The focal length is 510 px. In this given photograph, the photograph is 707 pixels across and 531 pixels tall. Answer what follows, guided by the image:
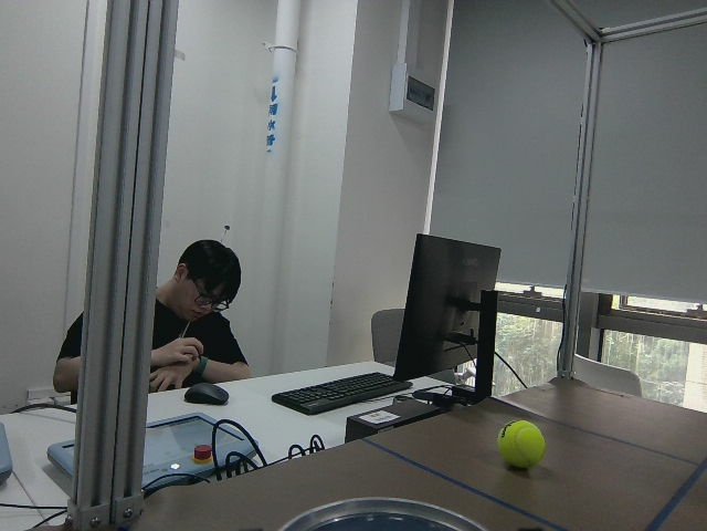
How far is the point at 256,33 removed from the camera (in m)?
2.83

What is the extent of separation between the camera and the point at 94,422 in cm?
50.4

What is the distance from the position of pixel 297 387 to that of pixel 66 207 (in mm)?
1476

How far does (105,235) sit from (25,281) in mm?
2003

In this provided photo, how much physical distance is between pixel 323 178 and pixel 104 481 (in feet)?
7.16

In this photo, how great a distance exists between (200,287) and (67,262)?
1.11 m

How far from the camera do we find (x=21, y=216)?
6.940 feet

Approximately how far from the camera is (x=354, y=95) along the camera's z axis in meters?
2.54

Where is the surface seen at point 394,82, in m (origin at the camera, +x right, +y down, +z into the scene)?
(0.222, -0.994, 2.756)

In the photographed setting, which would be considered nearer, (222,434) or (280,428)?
(222,434)

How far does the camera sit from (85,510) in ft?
1.64

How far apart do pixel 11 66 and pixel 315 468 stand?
2.18 meters

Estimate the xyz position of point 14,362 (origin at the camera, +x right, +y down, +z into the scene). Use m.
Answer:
(-1.415, 0.395, 2.135)

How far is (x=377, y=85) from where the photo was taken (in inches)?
104.59

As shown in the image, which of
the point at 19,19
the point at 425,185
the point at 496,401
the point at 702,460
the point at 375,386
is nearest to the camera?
the point at 702,460

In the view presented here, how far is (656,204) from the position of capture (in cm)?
242.4

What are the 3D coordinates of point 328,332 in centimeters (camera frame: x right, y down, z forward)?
(-12.3, 31.9, 252.6)

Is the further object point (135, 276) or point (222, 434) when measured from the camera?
point (222, 434)

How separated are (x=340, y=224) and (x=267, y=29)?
4.094 ft

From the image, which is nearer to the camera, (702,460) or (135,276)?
(135,276)

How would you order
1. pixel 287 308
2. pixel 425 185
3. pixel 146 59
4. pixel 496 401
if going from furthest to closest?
pixel 425 185 → pixel 287 308 → pixel 496 401 → pixel 146 59

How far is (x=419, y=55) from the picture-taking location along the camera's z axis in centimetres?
288.5

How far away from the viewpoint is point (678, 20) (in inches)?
48.10
